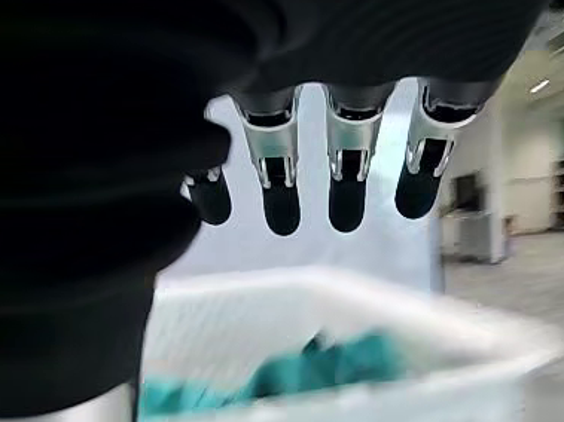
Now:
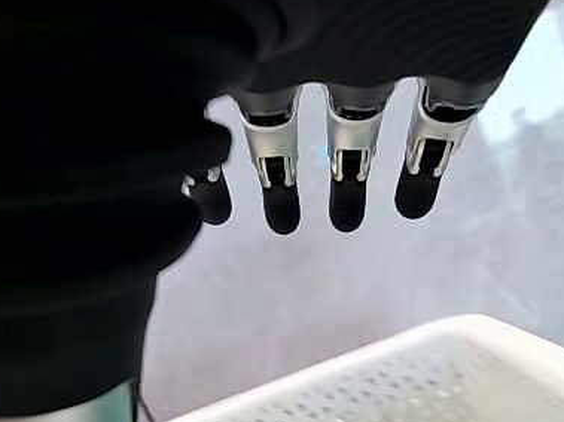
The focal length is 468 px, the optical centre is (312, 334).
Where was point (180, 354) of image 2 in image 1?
hidden
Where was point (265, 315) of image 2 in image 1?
hidden
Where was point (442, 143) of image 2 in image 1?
on the gripper
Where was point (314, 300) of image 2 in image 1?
hidden
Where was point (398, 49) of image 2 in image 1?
on the gripper
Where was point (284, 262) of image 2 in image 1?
hidden
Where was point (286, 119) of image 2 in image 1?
on the gripper
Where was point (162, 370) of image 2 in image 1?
out of view
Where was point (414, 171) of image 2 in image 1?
on the gripper
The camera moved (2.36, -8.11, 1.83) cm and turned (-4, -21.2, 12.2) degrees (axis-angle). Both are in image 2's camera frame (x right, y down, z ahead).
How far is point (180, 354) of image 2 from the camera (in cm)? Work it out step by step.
Same point in image 1: hidden, so can't triangulate
Estimated depth: about 59.8 cm
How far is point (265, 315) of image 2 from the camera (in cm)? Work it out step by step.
Same point in image 1: hidden, so can't triangulate
Estimated depth: about 57.1 cm
